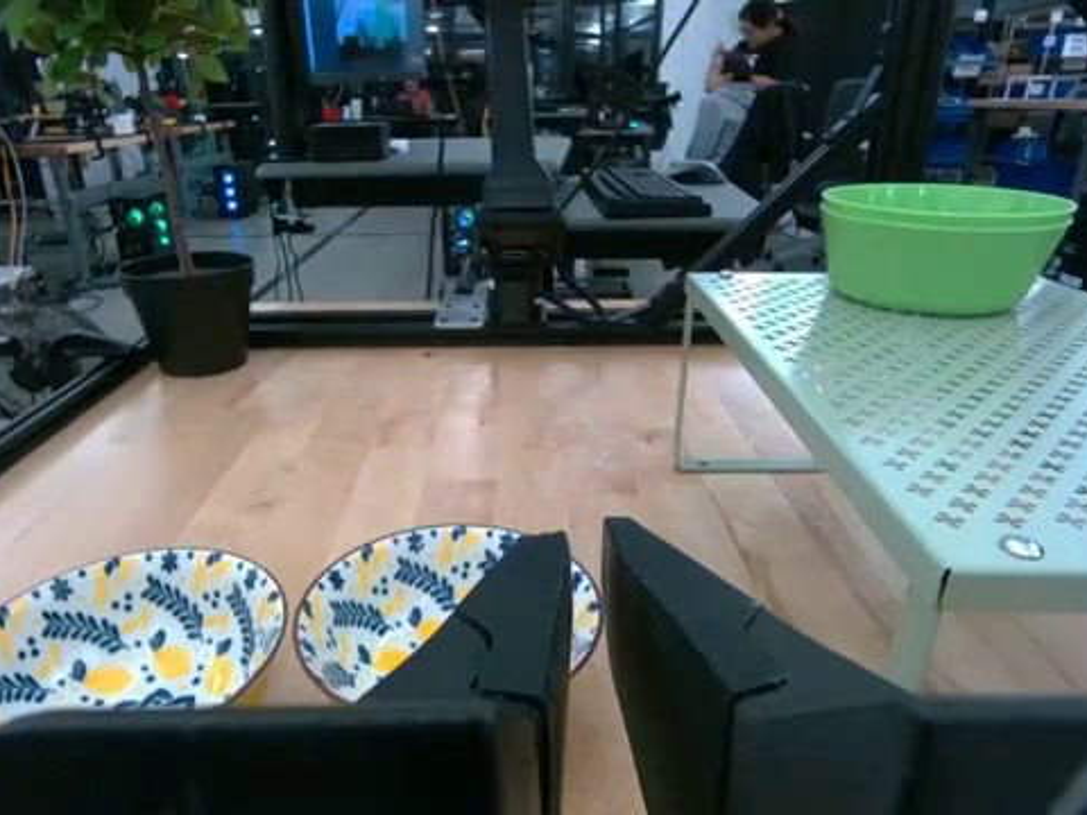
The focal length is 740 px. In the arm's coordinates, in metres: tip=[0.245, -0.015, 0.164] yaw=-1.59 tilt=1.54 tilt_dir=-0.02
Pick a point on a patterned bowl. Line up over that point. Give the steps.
Patterned bowl: pixel (143, 632)
Going straight down, the gripper lands: below the image
Error right in the image ≈ -0.171 m
Error up in the image ≈ 0.167 m
Image right, in the arm's axes = (cos(yaw), sin(yaw)) = (cos(-1.59), sin(-1.59)) = (-0.019, -1.000)
Image up, in the arm's axes = (-sin(yaw), cos(yaw)) = (1.000, -0.019)
Move = error right × image right + error up × image up = -0.171 × (-0.019, -1.000) + 0.167 × (1.000, -0.019) = (0.170, 0.168) m
Target = tip + move = (0.245, -0.015) + (0.170, 0.168) = (0.415, 0.153) m
Length of the move = √(0.170² + 0.168²) = 0.239 m
Lined up before the move (within 0.02 m)? 0.239 ≥ 0.02, so no
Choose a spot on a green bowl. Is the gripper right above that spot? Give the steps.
Green bowl: pixel (922, 270)
Going straight down, the gripper lands: below the image
Error right in the image ≈ 0.191 m
Error up in the image ≈ 0.262 m
Image right, in the arm's axes = (cos(yaw), sin(yaw)) = (cos(-1.59), sin(-1.59)) = (-0.019, -1.000)
Image up, in the arm's axes = (-sin(yaw), cos(yaw)) = (1.000, -0.019)
Move = error right × image right + error up × image up = 0.191 × (-0.019, -1.000) + 0.262 × (1.000, -0.019) = (0.258, -0.196) m
Target = tip + move = (0.245, -0.015) + (0.258, -0.196) = (0.503, -0.211) m
Length of the move = √(0.258² + (-0.196)²) = 0.324 m
Lined up (within 0.02 m)? 0.324 ≥ 0.02, so no
